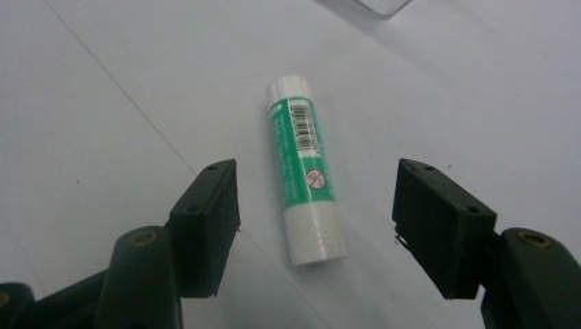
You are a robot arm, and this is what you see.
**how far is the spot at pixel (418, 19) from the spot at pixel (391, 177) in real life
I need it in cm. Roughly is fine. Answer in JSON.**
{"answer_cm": 12}

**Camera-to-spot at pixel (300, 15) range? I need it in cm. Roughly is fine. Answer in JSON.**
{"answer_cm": 21}

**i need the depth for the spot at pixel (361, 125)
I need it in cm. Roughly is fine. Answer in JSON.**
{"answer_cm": 17}

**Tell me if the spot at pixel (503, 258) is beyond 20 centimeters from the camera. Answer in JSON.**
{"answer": false}

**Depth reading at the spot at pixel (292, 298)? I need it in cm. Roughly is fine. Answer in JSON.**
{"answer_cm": 14}

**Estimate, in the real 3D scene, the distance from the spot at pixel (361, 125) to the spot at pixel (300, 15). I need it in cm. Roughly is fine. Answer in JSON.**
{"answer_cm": 10}

